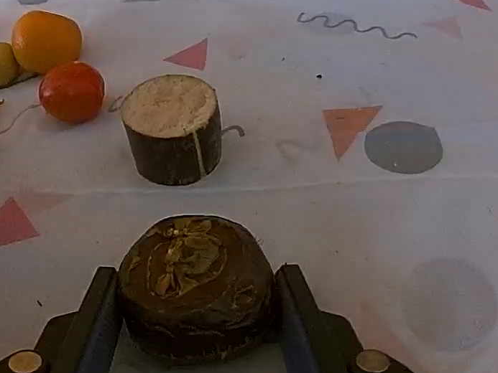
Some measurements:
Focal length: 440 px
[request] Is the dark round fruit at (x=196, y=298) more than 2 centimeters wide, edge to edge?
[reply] Yes
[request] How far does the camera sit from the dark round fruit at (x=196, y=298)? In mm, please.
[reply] 99
